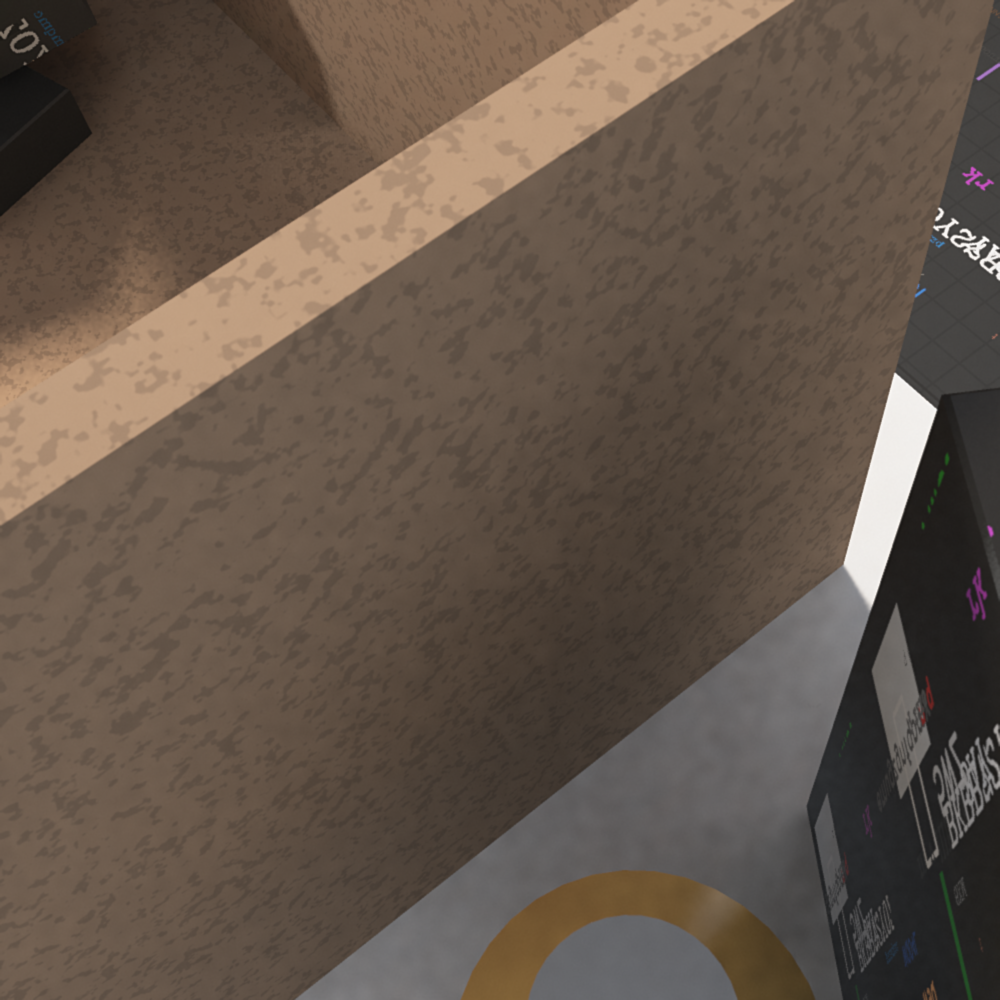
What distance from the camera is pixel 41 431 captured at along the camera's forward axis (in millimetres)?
150

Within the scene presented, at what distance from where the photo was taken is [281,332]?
153 millimetres

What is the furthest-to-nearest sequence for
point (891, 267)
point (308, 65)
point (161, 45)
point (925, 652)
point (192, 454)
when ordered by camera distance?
point (161, 45) > point (308, 65) > point (891, 267) > point (925, 652) > point (192, 454)

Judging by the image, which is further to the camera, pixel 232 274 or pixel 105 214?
pixel 105 214

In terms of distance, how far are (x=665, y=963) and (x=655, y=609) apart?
116mm

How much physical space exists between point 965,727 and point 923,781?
0.031m

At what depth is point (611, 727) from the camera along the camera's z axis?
34.0cm

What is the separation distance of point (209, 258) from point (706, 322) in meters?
0.266

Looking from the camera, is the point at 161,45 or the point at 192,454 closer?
the point at 192,454

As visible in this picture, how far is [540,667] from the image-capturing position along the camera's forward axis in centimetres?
27.8

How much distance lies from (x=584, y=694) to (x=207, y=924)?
0.318 ft

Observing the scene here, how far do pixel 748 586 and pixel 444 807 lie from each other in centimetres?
9.2

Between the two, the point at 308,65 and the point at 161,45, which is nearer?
the point at 308,65

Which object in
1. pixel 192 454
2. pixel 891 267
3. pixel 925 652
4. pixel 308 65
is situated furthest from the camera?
pixel 308 65

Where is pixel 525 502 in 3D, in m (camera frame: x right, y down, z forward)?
(0.004, 0.000, 0.220)

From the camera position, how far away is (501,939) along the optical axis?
9.22 inches

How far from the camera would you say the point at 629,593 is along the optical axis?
0.281 m

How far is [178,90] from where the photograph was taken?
0.483 meters

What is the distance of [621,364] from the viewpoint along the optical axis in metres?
0.208

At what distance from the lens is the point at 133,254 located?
1.470 ft

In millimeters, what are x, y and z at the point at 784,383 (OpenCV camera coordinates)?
(54, -22, 255)

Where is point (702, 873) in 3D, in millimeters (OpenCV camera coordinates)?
(50, 93, 335)

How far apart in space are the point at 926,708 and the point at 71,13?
1.234 feet
